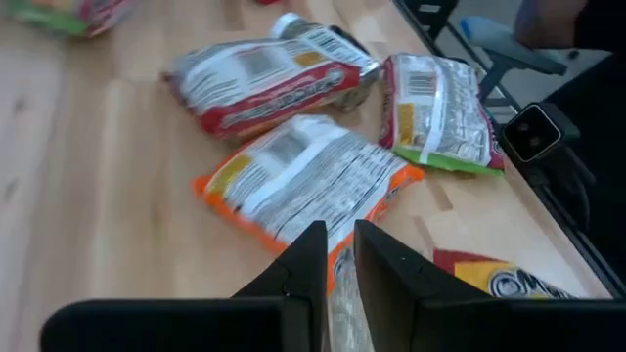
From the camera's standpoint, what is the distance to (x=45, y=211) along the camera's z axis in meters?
0.198

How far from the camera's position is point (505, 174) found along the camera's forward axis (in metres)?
0.306

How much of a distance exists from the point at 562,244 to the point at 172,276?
311mm

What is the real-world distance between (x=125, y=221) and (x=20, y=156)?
9.0 centimetres

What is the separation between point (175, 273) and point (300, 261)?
0.150 meters

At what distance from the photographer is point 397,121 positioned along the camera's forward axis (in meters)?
0.275

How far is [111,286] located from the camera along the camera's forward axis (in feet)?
0.596

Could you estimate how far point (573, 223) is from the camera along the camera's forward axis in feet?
0.938

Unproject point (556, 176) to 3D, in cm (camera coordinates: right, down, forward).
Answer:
(22.4, -0.3, 29.1)

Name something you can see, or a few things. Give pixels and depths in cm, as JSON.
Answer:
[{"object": "green-edged packet", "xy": [436, 111], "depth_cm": 27.6}, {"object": "orange-edged packet", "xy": [304, 181], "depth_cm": 21.2}]

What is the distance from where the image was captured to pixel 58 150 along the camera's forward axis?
0.731 feet

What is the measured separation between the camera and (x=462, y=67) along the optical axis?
1.071 ft

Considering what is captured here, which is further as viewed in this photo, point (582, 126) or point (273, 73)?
point (582, 126)

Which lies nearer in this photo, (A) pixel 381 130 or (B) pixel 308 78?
(B) pixel 308 78

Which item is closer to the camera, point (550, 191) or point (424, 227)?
point (424, 227)

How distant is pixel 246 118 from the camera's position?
0.704 ft

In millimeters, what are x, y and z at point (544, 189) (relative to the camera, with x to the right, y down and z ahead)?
(221, 10, 302)

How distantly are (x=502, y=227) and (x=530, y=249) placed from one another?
0.027 metres
